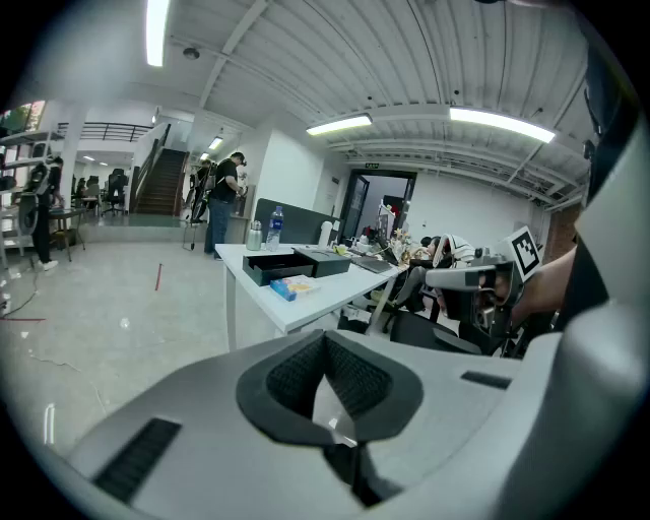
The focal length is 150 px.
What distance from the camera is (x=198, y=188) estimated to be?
2.532m

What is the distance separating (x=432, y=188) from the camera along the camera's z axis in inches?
116.22

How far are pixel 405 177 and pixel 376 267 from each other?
3593mm

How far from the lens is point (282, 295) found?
0.381 meters

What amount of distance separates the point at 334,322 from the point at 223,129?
15.443 ft

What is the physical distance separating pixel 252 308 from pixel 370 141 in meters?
3.530

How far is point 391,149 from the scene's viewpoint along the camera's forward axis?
9.493ft

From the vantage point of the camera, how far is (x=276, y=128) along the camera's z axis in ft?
7.209

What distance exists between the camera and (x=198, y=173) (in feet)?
8.493

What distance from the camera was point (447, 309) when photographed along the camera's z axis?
209mm

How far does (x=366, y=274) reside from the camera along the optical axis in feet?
2.549

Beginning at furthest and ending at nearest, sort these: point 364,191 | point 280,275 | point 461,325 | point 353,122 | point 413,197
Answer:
point 364,191, point 413,197, point 353,122, point 461,325, point 280,275

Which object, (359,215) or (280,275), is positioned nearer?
(280,275)

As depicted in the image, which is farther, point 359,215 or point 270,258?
point 359,215

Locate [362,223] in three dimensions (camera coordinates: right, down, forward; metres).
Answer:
(1.059, -0.977, 4.296)

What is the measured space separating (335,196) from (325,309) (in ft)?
13.687

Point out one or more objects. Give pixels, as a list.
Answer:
- staircase [161,183]

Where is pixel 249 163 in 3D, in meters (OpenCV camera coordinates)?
(-1.530, -1.914, 2.621)
